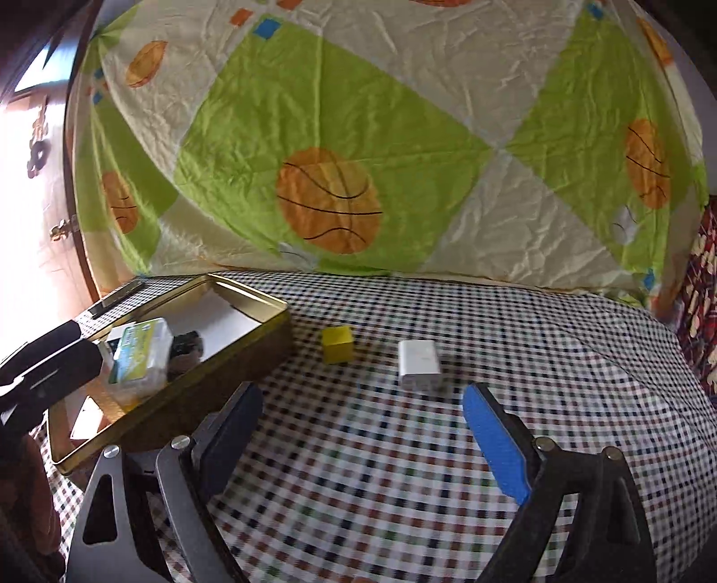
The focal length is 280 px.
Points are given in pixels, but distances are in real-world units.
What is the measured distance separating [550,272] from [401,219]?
244 millimetres

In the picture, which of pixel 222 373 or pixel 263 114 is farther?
pixel 263 114

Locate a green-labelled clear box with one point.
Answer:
(141,347)

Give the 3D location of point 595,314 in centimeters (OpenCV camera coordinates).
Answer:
(34.6, 0.9, 29.8)

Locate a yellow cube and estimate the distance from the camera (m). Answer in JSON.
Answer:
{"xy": [337, 343], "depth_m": 0.258}

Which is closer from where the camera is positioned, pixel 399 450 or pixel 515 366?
pixel 399 450

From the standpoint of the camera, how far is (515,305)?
340mm

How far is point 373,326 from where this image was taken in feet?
1.054

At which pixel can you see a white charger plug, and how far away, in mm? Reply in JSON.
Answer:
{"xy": [418, 365], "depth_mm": 232}

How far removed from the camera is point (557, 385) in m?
0.214

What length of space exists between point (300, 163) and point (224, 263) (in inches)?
10.04

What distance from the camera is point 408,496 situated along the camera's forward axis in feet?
0.480

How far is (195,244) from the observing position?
459mm

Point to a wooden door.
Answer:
(41, 179)

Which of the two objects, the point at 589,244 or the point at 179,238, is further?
the point at 179,238

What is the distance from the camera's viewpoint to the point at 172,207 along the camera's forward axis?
42.5 centimetres

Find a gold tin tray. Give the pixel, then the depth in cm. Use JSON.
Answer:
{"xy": [250, 299], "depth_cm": 31.7}

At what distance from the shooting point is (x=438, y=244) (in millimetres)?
369

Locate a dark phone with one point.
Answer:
[116,295]

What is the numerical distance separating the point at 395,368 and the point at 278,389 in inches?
4.39

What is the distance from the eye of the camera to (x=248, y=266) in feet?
1.584

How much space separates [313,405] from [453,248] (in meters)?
0.281

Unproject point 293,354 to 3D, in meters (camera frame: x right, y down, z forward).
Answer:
(-0.072, 0.048, 0.283)
